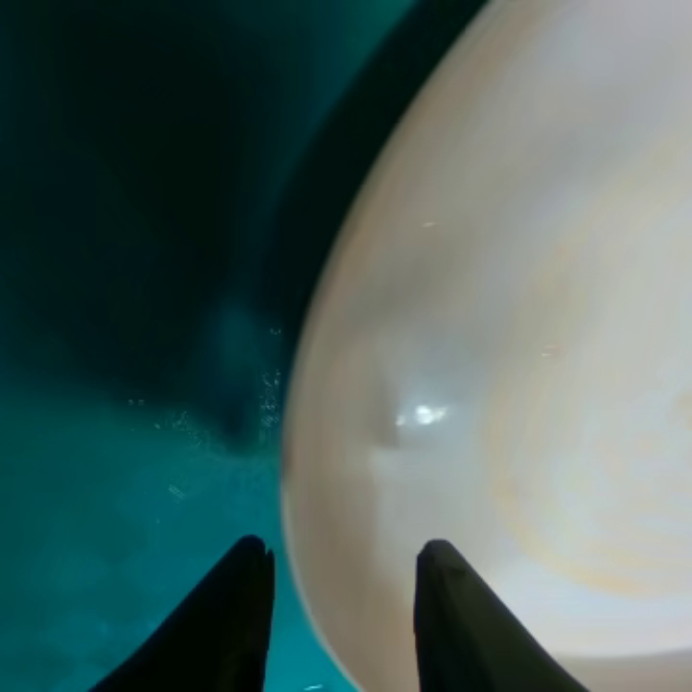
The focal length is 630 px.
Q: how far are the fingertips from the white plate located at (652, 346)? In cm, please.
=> around 6.9 cm
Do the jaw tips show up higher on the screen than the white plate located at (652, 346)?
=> no
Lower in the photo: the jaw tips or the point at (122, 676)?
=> the point at (122, 676)
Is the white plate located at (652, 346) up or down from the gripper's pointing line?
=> up
